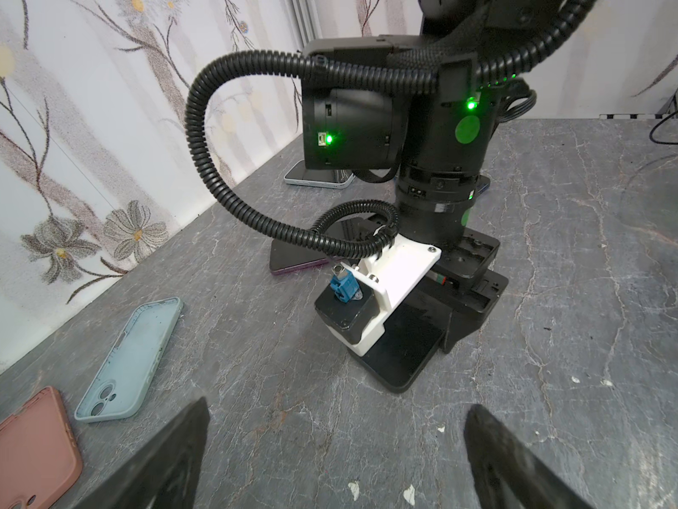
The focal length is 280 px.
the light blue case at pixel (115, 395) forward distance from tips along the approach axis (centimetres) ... 16.6
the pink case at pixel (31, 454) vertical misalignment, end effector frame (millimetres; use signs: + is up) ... -228
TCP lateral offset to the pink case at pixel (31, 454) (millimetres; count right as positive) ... -322
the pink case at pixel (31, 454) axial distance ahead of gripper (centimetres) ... 12.1
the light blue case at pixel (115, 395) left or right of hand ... left
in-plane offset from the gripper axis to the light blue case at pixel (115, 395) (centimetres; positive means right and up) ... -25.3, -20.0
